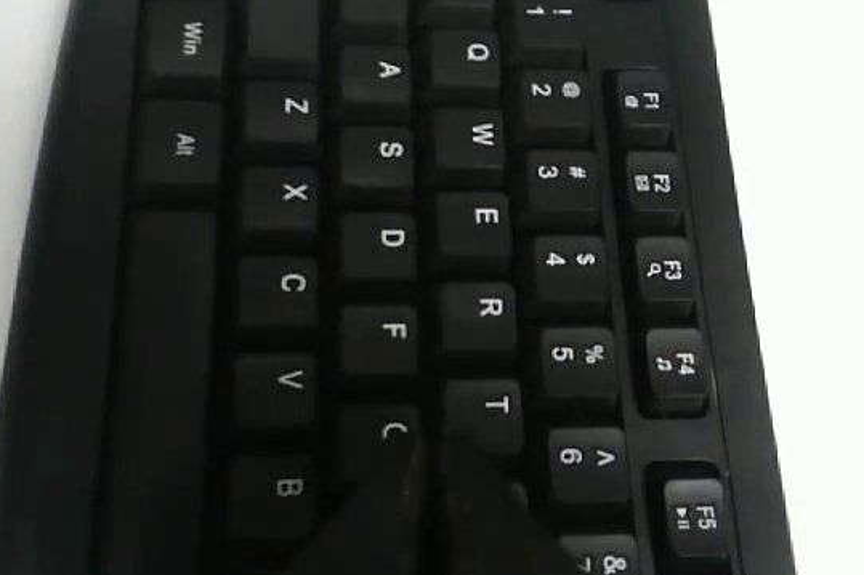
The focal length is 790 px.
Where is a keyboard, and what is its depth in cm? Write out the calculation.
Pixel: (363, 205)
Edges: (10, 343), (755, 339)
Size in the image = sqrt((755 - 10)**2 + (343 - 339)**2) = 745 px
Real size ~ 14.3 cm
Distance from the camera = focal length * real size / size in the image = 790 * 14.3 / 745 = 15.2 cm
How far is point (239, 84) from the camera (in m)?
0.162
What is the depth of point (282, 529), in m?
0.136
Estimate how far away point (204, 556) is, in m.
0.134
